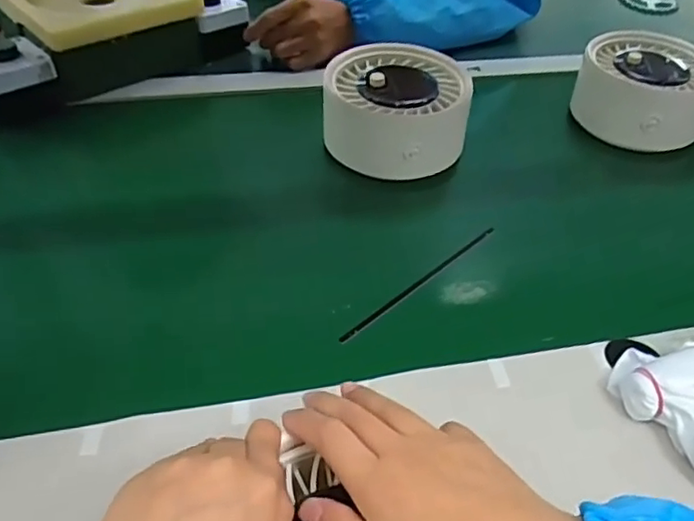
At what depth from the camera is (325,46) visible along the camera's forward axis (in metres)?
0.721

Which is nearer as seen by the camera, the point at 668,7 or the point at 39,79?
the point at 39,79

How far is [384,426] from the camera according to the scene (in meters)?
0.279

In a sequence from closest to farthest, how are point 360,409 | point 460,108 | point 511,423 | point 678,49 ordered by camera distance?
point 360,409 < point 511,423 < point 460,108 < point 678,49

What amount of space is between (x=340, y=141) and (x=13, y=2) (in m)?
0.383

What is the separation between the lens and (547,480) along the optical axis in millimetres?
380

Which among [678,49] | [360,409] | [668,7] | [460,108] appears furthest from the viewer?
[668,7]

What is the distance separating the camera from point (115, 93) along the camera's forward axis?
65.9 cm

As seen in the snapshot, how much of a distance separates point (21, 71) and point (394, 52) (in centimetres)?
36.5

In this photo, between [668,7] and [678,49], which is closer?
[678,49]

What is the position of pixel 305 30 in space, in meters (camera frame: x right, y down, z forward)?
(-0.048, -0.267, 0.708)

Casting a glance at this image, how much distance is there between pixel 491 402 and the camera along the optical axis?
0.403m

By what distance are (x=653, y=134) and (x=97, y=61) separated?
0.581 meters

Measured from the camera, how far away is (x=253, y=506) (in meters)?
0.229

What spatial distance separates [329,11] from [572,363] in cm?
50.3

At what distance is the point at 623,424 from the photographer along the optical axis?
386 millimetres

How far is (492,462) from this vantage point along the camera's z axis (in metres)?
0.255

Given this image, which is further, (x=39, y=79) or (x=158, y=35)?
(x=158, y=35)

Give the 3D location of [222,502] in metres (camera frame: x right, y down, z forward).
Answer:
(-0.045, 0.088, 0.224)

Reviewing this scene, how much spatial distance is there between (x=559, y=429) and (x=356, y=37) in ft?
1.774

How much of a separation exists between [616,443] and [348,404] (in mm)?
197

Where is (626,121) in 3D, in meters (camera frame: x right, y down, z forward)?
(0.287, -0.142, 0.606)

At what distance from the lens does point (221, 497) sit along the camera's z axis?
0.739 ft
